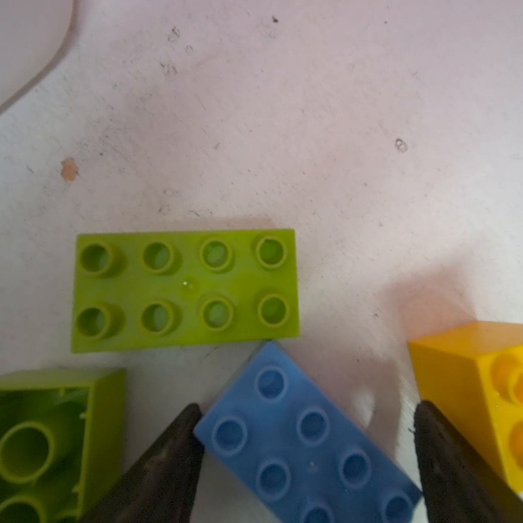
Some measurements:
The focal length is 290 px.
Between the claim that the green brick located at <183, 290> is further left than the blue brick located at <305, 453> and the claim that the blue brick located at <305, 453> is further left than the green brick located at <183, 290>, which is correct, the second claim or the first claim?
the first claim
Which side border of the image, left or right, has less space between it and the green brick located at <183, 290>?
left
